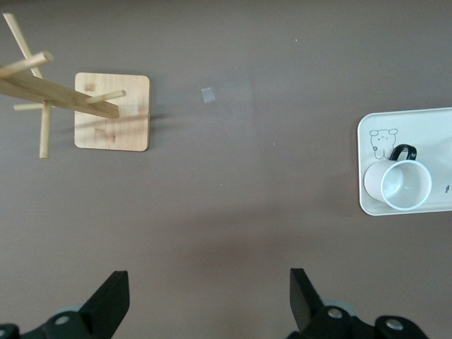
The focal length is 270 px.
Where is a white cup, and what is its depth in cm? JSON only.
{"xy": [400, 183], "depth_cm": 59.0}
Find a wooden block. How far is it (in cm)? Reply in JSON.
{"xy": [126, 132], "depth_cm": 59.5}
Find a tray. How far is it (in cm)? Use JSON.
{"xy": [422, 128], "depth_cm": 57.7}
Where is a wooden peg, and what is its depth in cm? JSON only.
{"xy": [41, 58], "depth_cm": 26.0}
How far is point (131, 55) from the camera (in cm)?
58.5
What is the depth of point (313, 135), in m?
0.587
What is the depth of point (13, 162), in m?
0.613
